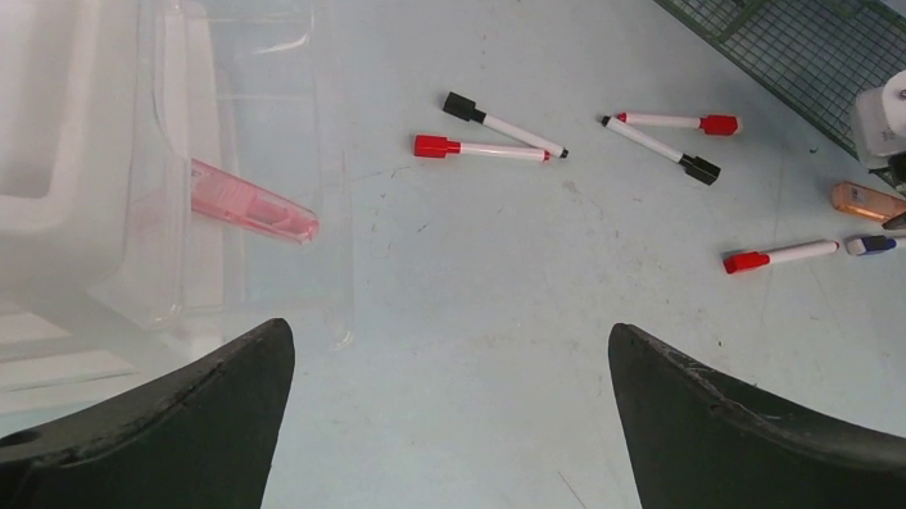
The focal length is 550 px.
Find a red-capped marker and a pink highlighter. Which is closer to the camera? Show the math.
Red-capped marker: at (747, 260), depth ≈ 42.0 cm
Pink highlighter: at (229, 199), depth ≈ 28.7 cm
Compare the depths: 28.7 < 42.0
Closer: pink highlighter
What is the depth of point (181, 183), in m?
0.240
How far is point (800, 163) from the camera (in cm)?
47.9
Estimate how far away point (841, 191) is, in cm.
46.0
